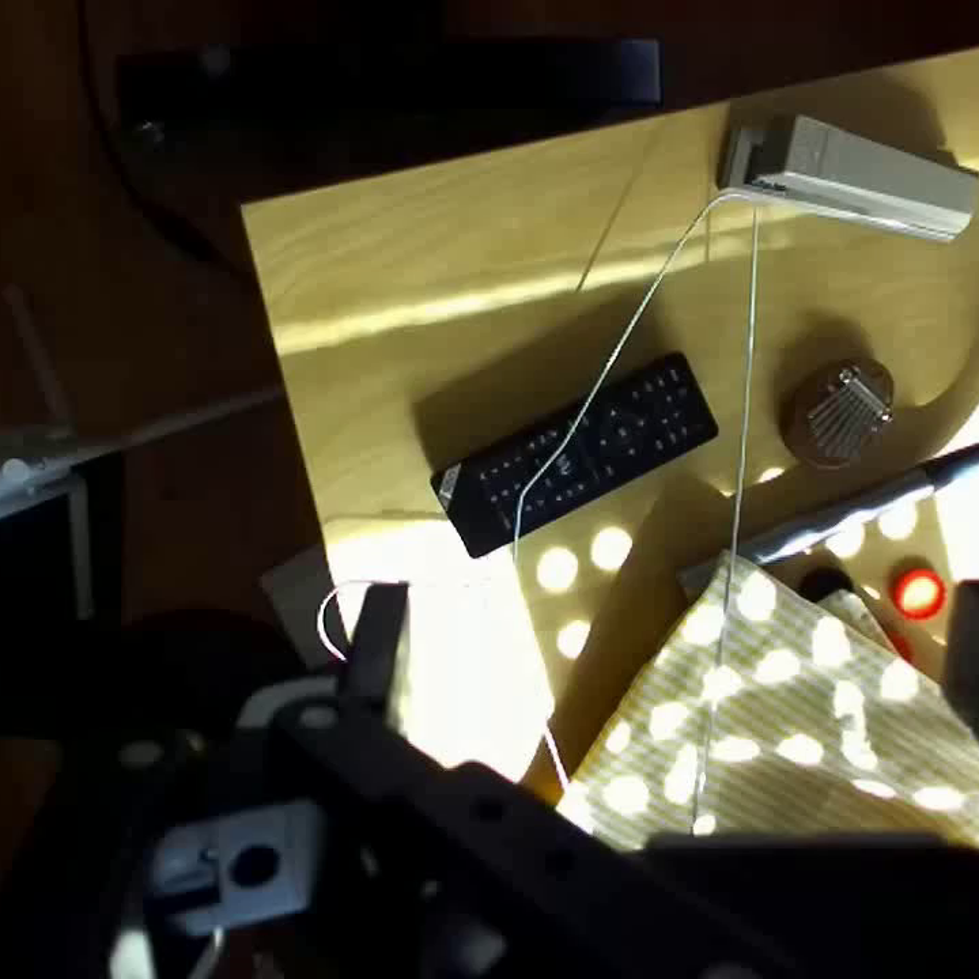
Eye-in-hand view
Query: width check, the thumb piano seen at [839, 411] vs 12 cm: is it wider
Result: No
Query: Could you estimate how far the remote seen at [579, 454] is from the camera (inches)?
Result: About 21.9 in
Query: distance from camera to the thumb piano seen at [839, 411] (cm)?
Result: About 56.8 cm
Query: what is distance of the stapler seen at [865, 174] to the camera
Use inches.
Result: About 20.8 in
